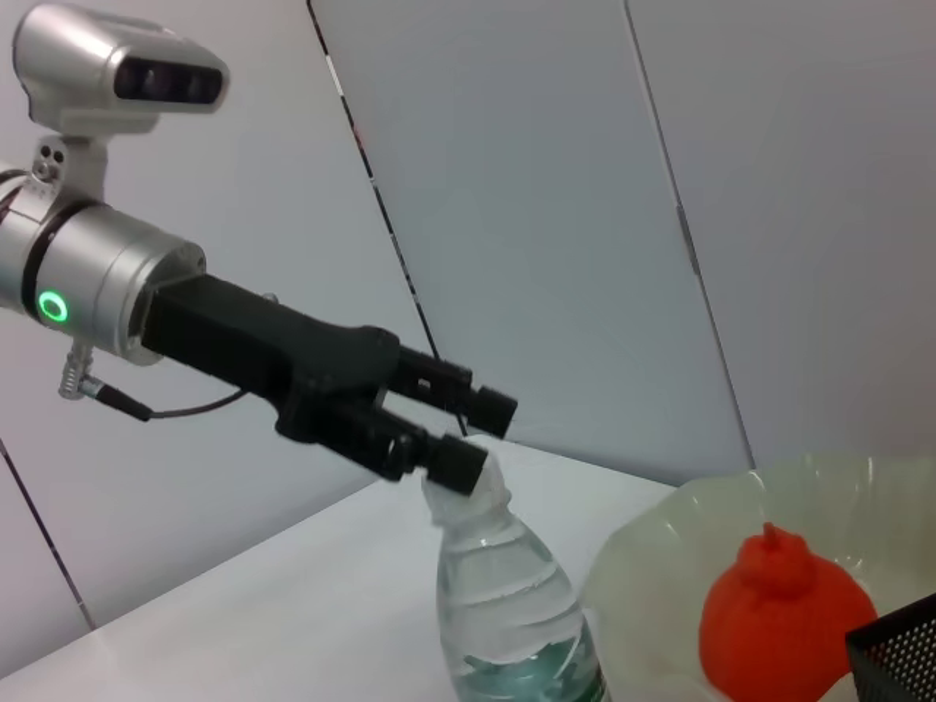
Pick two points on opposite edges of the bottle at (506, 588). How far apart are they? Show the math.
Physical size ≈ 5.3 cm
Edge pixels: (436, 609), (564, 572)
Size in pixels = √((564 − 436)² + (609 − 572)²) = 133 px
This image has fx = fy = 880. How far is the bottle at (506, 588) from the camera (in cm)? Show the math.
Distance = focal length × physical size / size in pixels = 880 × 5.3 / 133 = 35.1 cm
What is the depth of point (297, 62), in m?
0.85
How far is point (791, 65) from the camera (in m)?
0.46
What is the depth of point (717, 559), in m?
0.52
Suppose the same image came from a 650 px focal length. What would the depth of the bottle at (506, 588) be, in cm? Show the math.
Distance = focal length × physical size / size in pixels = 650 × 5.3 / 133 = 25.9 cm
